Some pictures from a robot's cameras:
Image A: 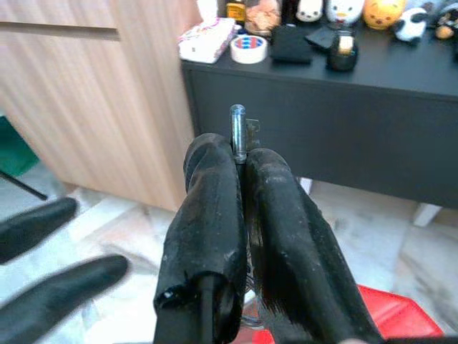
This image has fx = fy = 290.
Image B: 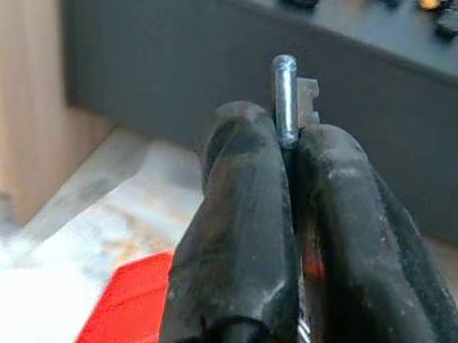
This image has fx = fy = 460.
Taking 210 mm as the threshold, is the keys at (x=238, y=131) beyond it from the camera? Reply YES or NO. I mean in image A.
NO
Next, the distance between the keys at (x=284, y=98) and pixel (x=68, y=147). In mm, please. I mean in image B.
1043
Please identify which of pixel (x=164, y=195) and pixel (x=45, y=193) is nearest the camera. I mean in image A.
pixel (x=164, y=195)
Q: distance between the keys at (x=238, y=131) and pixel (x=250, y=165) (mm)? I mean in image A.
16
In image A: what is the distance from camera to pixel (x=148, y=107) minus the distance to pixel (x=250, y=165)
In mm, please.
613
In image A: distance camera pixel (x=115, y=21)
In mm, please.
549
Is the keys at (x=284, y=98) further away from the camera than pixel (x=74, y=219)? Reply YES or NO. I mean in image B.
NO
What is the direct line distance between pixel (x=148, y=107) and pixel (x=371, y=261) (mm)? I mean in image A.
846
